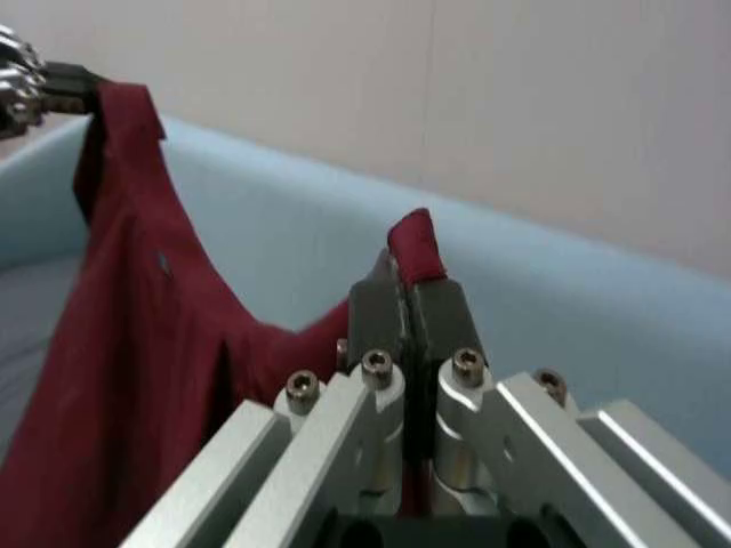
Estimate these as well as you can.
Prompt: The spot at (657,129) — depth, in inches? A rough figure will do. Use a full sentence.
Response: Looking through the camera, the spot at (657,129) is about 20 inches away.

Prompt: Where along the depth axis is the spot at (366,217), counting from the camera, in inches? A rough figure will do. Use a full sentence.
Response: The spot at (366,217) is at a depth of 26 inches.

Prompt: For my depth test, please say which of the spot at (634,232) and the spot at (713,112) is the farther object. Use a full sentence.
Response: In terms of distance to the camera, between the spot at (634,232) and the spot at (713,112) the larger belongs to the spot at (634,232).

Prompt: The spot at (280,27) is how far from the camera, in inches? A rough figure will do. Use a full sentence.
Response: The camera is separated from the spot at (280,27) by 33 inches.

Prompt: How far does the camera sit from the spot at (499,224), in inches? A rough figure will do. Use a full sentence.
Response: The photo places the spot at (499,224) at a depth of 23 inches.

